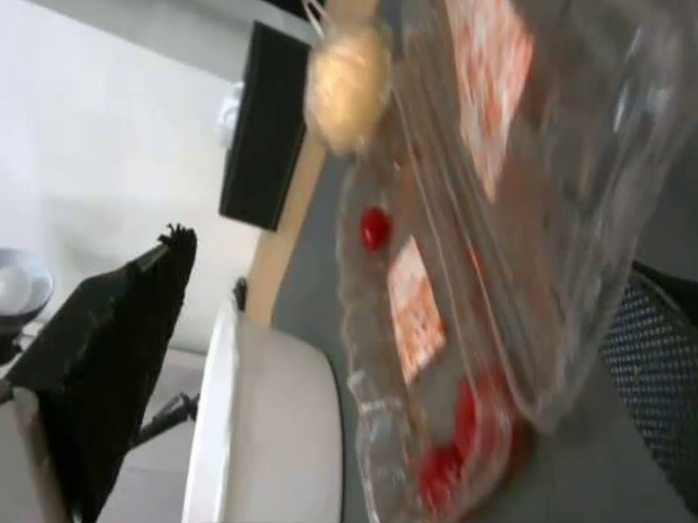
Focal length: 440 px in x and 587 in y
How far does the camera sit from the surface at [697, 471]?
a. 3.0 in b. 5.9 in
a
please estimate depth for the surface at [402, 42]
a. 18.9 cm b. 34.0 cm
b
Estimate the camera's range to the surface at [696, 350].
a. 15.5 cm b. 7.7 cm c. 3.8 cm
b
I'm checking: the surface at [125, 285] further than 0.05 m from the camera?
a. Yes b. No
a
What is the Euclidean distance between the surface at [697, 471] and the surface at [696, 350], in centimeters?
1.6 cm
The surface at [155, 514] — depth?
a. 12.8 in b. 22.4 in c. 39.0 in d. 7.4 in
c
